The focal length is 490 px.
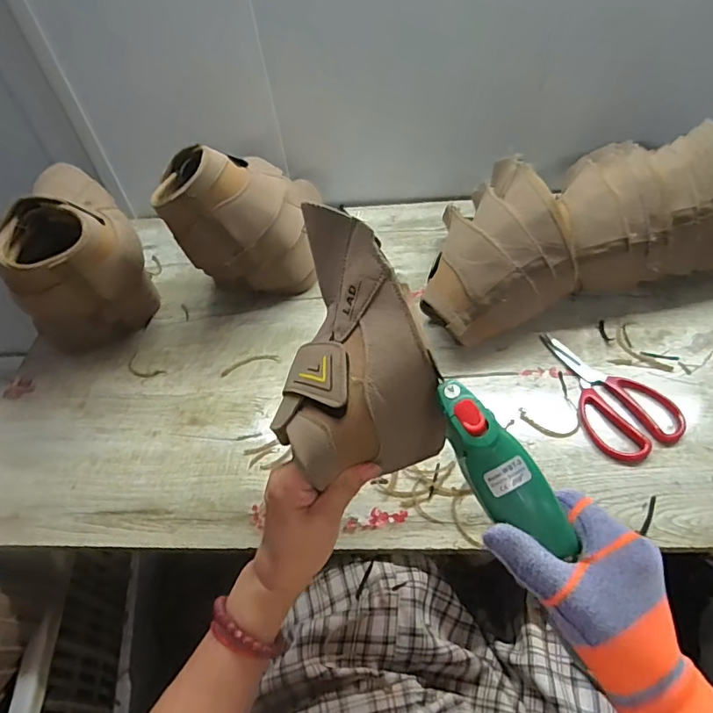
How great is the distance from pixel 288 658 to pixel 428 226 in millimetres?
660

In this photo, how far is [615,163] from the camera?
0.656 m

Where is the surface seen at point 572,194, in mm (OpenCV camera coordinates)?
(287, -215, 649)

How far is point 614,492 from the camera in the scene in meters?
0.518

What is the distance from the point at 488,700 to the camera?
475 millimetres

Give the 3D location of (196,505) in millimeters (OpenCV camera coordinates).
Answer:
(-178, 165, 543)

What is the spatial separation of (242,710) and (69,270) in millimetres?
471

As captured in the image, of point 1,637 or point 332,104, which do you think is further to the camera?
point 332,104

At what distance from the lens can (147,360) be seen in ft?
2.267

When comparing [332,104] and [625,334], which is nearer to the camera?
[625,334]

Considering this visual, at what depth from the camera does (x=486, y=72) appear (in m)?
0.799

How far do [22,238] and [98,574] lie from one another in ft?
1.805

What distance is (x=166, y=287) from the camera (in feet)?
2.614

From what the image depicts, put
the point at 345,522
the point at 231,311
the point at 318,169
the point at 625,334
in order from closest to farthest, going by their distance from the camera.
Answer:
the point at 345,522
the point at 625,334
the point at 231,311
the point at 318,169

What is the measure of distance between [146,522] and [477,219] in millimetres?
544

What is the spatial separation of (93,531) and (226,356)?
0.264m

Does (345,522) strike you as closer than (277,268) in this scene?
Yes

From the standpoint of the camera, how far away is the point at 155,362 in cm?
68.7

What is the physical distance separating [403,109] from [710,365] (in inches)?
23.76

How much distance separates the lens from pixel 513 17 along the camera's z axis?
756 mm

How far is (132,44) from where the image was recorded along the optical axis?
0.739 meters

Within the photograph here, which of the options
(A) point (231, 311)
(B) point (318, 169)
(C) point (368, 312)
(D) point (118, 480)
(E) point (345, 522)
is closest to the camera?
(C) point (368, 312)

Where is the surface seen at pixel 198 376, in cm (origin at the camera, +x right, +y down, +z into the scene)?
(-21.6, 2.7, 66.8)
